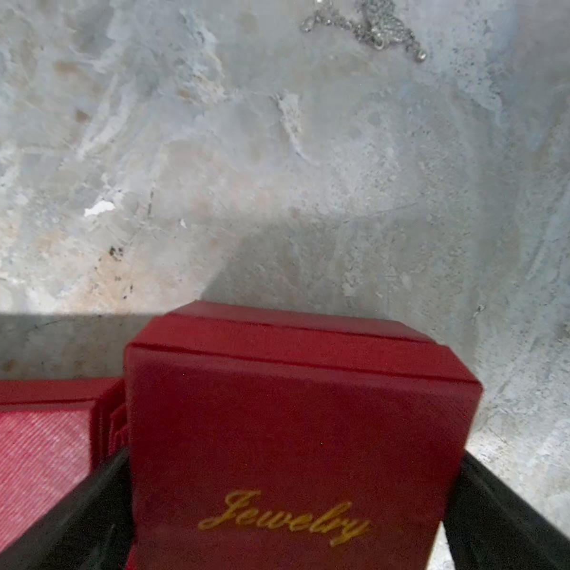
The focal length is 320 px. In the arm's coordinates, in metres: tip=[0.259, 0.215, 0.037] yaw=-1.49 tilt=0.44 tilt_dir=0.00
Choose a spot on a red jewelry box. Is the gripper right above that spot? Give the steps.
Red jewelry box: at (300, 420)
Where the gripper would land: (284, 464)
Offset right in the picture ≈ 0.003 m
Offset up in the picture ≈ 0.019 m
Picture right, in the arm's axes = (cos(yaw), sin(yaw)) = (cos(-1.49), sin(-1.49)) = (0.081, -0.997)
Picture up, in the arm's axes = (-sin(yaw), cos(yaw)) = (0.997, 0.081)
Move = offset right · picture right + offset up · picture up = 0.003 · (0.081, -0.997) + 0.019 · (0.997, 0.081) = (0.019, -0.001) m
Target = tip + move = (0.259, 0.215) + (0.019, -0.001) = (0.278, 0.214) m
Length of the move = √(0.019² + (-0.001)²) = 0.019 m
Lined up (within 0.02 m)? 0.019 < 0.02, so yes
